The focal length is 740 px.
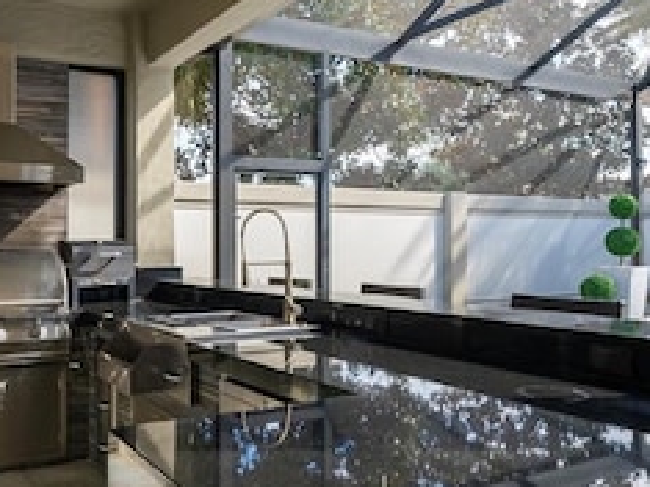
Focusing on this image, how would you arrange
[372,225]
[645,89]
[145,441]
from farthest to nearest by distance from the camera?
[645,89] > [372,225] > [145,441]

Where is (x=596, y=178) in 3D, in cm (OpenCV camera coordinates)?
(222, -51, 629)

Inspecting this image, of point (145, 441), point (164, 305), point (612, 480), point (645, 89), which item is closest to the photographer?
point (612, 480)

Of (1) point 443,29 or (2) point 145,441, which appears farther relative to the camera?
(1) point 443,29

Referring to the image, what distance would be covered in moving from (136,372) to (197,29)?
206cm

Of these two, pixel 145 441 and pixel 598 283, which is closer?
pixel 145 441

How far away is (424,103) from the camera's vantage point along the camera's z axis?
202 inches

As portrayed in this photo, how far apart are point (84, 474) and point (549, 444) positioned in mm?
3397

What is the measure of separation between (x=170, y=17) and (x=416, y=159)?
6.01 ft

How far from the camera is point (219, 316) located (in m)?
3.31

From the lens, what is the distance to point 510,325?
6.76 ft

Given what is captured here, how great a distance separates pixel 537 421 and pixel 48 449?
3527 mm

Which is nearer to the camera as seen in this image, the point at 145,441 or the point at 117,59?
the point at 145,441

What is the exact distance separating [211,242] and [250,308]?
1.52 m

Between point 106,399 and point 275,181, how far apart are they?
1.79 m

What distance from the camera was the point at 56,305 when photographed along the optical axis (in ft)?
14.0

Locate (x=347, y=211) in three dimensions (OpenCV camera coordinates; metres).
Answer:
(0.13, -0.20, 4.95)

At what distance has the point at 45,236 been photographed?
4.58m

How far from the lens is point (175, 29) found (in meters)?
4.35

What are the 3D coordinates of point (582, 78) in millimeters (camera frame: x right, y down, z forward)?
(2005, -1272, 6041)

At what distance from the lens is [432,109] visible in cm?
519

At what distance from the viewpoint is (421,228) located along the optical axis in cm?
527

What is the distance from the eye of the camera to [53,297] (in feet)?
14.1
